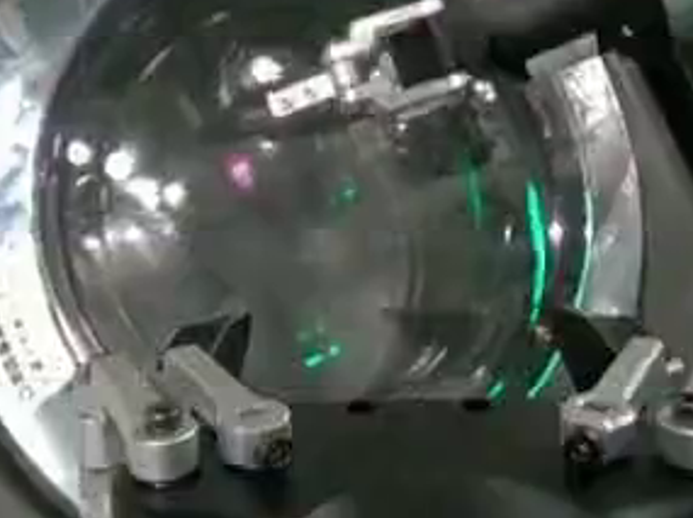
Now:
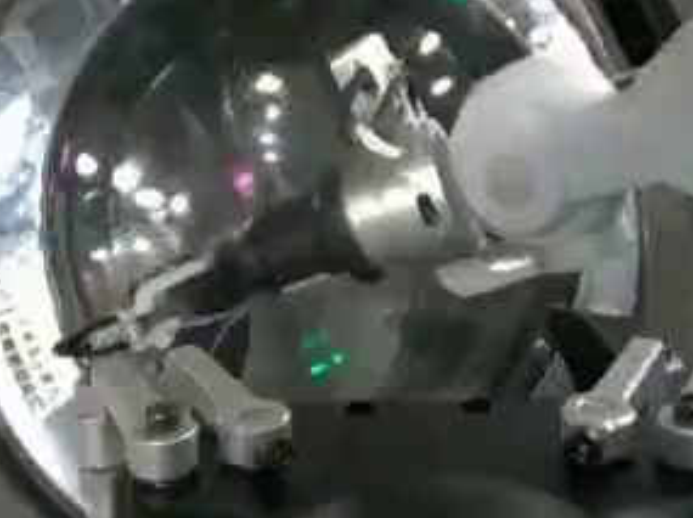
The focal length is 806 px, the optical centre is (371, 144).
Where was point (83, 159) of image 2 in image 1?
[76, 144]
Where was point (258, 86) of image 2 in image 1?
[256, 73]
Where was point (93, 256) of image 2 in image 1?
[85, 244]
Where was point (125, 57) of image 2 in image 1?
[119, 40]
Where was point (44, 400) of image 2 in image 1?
[34, 389]
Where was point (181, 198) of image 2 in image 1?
[175, 187]
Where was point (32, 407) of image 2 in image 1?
[22, 396]
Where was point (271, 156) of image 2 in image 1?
[268, 146]
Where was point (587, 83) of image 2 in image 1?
moved
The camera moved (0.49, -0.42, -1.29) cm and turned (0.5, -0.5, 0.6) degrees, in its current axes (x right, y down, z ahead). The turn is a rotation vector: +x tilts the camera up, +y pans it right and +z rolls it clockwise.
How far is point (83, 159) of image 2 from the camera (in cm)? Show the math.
Same point in image 1: (76, 144)
Lens distortion: small
Without the rotation = (76, 144) rotated by (-0.5, 0.5, -0.6) degrees = (84, 154)
Shift in y = 154 − 159 = -5 px, too small to triangulate
Estimated depth ≈ 56.8 cm
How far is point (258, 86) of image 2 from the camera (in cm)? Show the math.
Same point in image 1: (256, 73)
Lens distortion: small
Without the rotation = (256, 73) rotated by (-0.5, 0.5, -0.6) degrees = (263, 81)
Shift in x = 263 − 258 = 5 px, too small to triangulate
Estimated depth ≈ 63.5 cm
